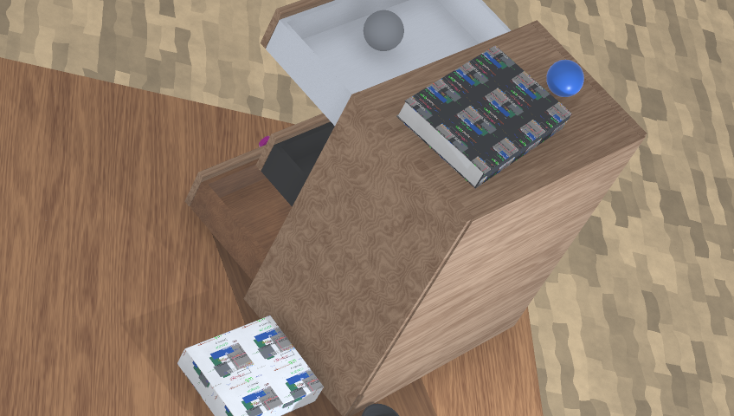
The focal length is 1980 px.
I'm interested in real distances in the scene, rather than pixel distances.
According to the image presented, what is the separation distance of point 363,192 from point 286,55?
0.242m

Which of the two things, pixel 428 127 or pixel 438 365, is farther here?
pixel 438 365

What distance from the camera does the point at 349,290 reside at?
2985 mm

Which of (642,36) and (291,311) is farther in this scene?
(642,36)

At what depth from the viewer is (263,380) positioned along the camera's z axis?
3028mm

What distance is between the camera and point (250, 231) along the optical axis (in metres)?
3.249

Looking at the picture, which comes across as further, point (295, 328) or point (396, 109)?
point (295, 328)

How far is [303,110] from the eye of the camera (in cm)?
484.2

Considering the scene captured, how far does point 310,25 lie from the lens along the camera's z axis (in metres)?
3.004

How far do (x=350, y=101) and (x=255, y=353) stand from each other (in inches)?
17.91

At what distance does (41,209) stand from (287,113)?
1.721m

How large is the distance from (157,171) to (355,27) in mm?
444

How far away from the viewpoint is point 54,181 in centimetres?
318.8

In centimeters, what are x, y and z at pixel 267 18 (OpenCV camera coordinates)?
(-25.1, -47.8, 501.4)

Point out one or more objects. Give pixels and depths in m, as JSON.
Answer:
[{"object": "book", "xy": [484, 115], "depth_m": 2.867}]

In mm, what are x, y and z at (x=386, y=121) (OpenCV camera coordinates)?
(28, -123, 2831)

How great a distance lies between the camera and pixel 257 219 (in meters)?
3.273

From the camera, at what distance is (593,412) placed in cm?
454.4
